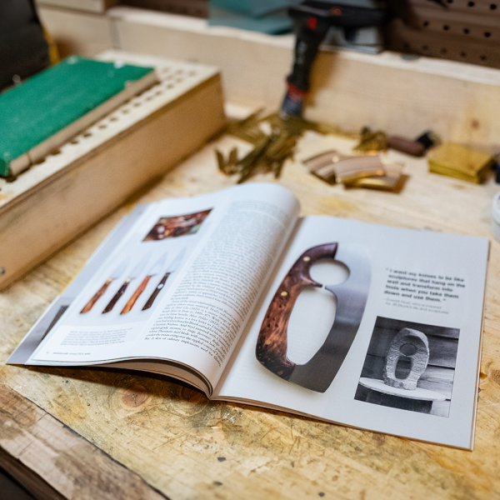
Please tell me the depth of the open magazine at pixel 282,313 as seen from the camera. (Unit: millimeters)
I'd say 694 millimeters.
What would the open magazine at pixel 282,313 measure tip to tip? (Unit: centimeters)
I make the open magazine at pixel 282,313 about 38.0 centimeters.
